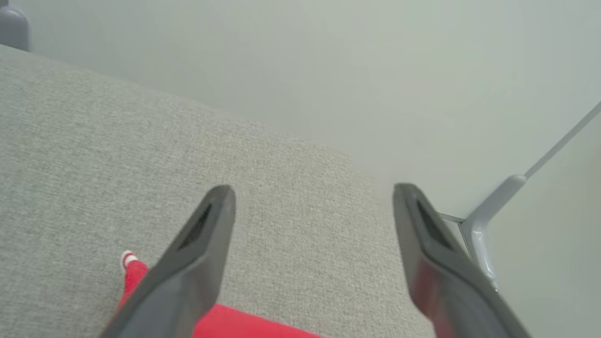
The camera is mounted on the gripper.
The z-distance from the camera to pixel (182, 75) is 64.9 centimetres.
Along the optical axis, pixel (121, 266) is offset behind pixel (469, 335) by 16.6 centimetres.
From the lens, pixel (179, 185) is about 30.0 centimetres away.
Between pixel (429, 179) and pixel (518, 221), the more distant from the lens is pixel (518, 221).
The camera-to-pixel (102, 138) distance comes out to 30.3 centimetres.
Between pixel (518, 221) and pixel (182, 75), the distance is 103.8 centimetres.
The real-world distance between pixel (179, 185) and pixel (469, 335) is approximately 26.1 centimetres.
